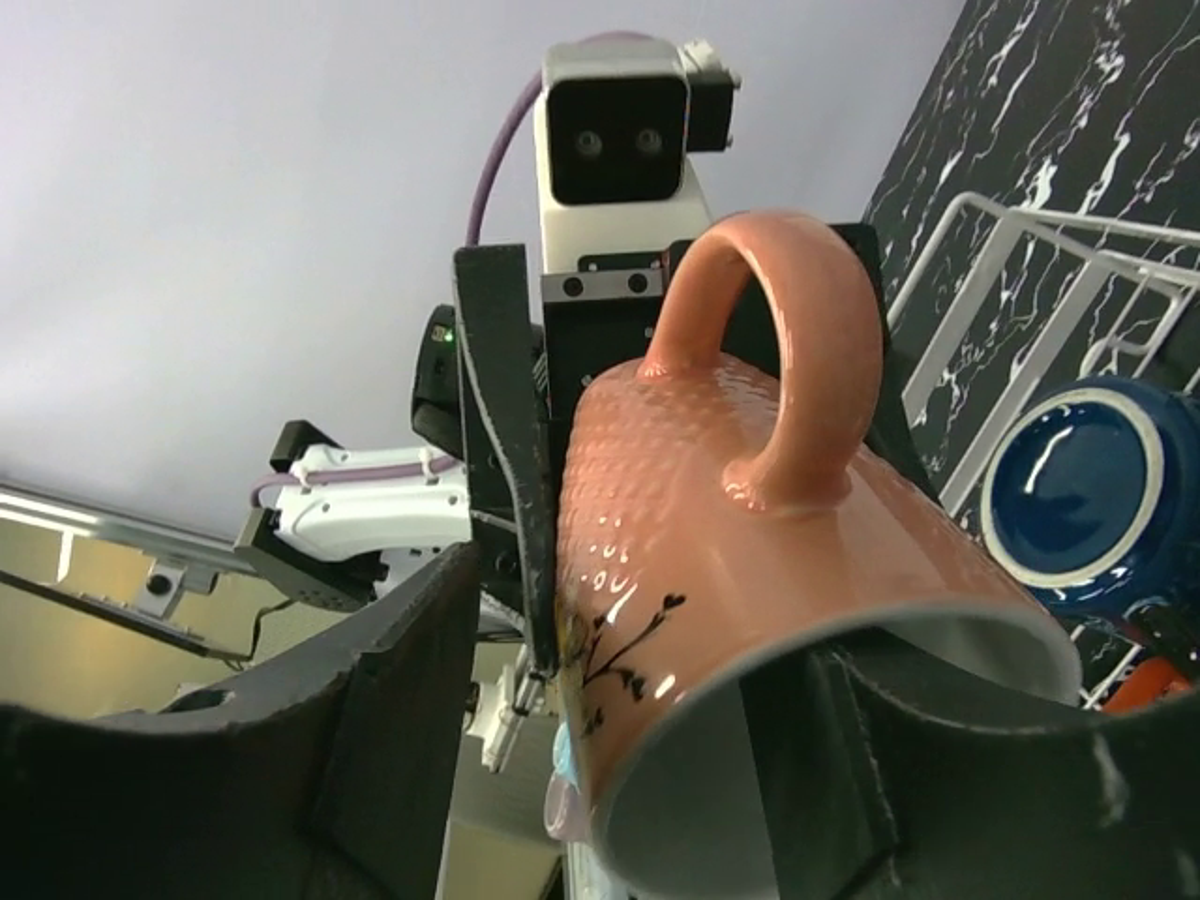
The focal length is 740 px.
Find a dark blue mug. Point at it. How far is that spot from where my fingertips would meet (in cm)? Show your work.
Where the fingertips would meet: pixel (598, 554), depth: about 14.9 cm
Dark blue mug: pixel (1090, 501), depth: about 23.4 cm
Ahead = object depth - fingertip depth = 23.4 - 14.9 = 8.5 cm
Right of the fingertips: about 15.7 cm
Down from the fingertips: about -0.5 cm
Straight-line distance = sqrt(ahead^2 + right^2 + down^2) = sqrt(8.5^2 + 15.7^2 + (-0.5)^2) = 17.9 cm
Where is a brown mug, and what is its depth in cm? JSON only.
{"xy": [735, 533], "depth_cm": 11.0}
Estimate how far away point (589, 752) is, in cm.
11.0
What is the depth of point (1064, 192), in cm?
46.8
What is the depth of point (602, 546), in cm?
12.9
